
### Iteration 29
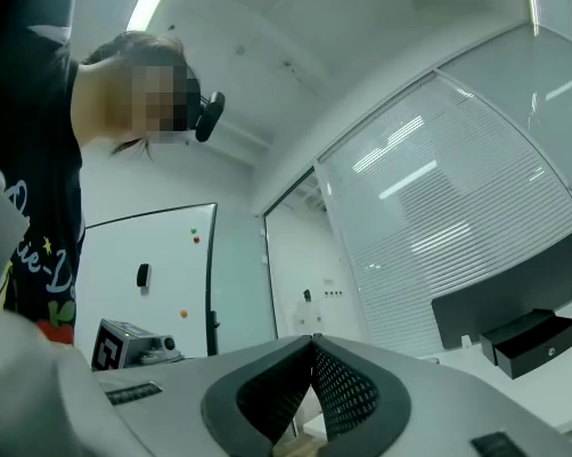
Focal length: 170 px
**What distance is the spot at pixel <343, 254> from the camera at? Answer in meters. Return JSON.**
{"answer_m": 1.03}

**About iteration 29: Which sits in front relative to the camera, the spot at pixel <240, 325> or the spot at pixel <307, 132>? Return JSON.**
{"answer": "spot at pixel <240, 325>"}

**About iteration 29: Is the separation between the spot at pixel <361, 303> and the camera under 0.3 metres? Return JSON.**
{"answer": false}


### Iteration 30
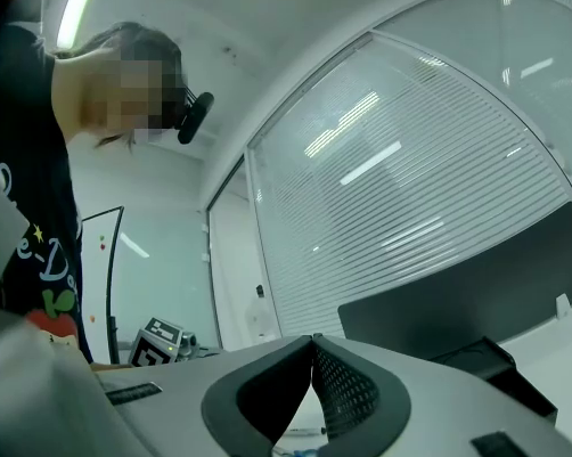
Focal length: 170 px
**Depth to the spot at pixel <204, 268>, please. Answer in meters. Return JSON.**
{"answer_m": 1.59}


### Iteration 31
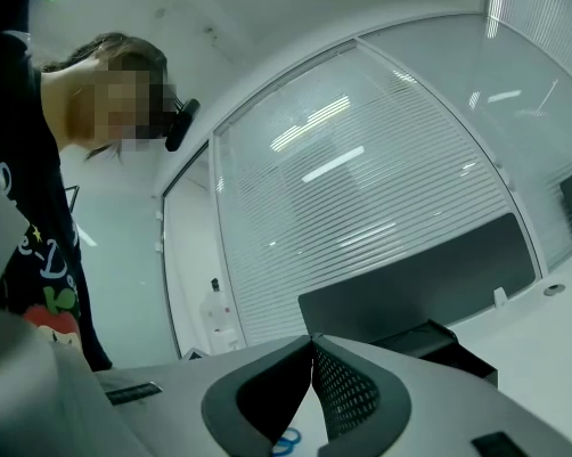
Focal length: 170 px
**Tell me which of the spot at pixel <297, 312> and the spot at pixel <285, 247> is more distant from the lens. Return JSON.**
{"answer": "spot at pixel <285, 247>"}

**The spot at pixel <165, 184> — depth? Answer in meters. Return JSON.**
{"answer_m": 1.59}

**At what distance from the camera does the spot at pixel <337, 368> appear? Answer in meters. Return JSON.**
{"answer_m": 0.06}

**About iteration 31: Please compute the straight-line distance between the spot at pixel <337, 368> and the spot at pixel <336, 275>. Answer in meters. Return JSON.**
{"answer_m": 0.53}

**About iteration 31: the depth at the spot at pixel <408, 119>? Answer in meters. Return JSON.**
{"answer_m": 0.53}

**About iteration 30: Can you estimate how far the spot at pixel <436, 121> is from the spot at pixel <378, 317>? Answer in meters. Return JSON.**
{"answer_m": 0.68}

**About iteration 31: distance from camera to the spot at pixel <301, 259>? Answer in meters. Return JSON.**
{"answer_m": 0.65}

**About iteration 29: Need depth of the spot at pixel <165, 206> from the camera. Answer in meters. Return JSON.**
{"answer_m": 1.69}

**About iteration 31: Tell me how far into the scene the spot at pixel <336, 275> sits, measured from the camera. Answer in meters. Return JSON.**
{"answer_m": 0.56}

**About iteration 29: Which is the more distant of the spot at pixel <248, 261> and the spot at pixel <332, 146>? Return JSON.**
{"answer": "spot at pixel <248, 261>"}

